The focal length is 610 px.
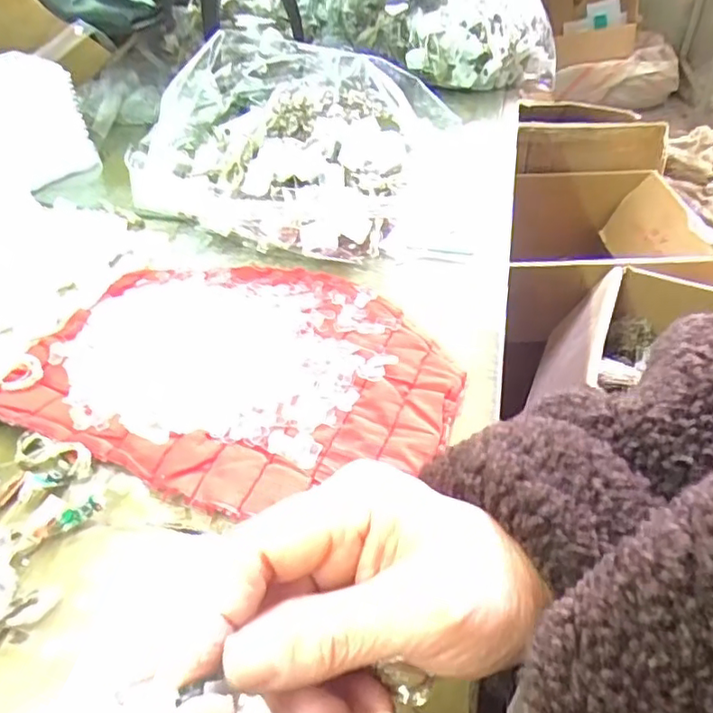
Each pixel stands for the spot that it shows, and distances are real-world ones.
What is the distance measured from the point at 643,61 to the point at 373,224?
8.073 ft

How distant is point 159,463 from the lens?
334 millimetres

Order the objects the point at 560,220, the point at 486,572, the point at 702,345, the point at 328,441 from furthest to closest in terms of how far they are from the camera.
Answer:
1. the point at 560,220
2. the point at 328,441
3. the point at 702,345
4. the point at 486,572

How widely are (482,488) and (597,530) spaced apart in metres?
0.04

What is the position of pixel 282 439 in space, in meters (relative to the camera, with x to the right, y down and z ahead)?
(-0.043, 0.048, 0.351)

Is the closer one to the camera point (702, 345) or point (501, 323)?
point (702, 345)

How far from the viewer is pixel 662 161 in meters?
1.04

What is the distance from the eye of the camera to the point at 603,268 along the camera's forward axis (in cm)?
82.4

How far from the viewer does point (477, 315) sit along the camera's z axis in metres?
0.46

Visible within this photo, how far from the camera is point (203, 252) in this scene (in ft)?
1.63

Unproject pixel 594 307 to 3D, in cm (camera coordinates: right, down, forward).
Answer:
(28.8, -6.0, 74.3)

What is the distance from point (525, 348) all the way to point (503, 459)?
70.0 cm

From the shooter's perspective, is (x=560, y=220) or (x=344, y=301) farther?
(x=560, y=220)

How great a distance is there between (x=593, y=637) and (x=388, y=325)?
0.29 metres

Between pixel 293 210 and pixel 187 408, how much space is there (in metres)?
0.20

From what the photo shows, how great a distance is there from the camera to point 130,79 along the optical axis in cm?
66.6

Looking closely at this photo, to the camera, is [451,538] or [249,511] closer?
[451,538]

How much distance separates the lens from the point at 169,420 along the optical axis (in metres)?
0.35

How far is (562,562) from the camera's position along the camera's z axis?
0.616 feet

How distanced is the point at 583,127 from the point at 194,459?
0.88 m

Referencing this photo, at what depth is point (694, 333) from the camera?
0.844 ft

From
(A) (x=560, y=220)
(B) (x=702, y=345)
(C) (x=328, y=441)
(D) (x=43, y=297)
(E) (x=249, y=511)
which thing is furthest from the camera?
(A) (x=560, y=220)

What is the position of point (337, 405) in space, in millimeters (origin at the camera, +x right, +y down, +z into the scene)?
(-11, 30, 371)
